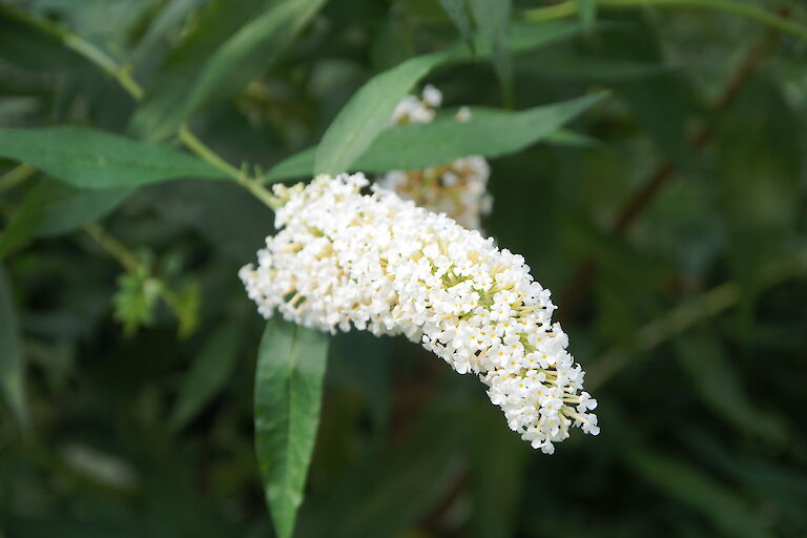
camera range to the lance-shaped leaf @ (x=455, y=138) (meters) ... 0.432
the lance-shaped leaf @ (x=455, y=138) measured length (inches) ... 4.4
